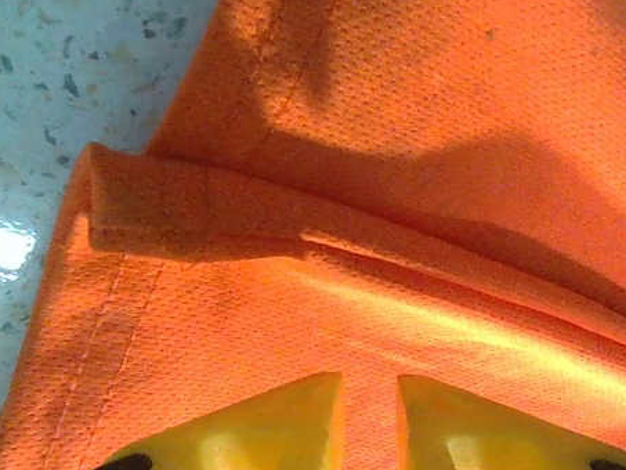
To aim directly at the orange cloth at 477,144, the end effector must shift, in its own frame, up.
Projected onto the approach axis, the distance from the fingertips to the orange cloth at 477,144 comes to 3.0 cm.
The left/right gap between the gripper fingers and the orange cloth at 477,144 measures 2.0 cm right.
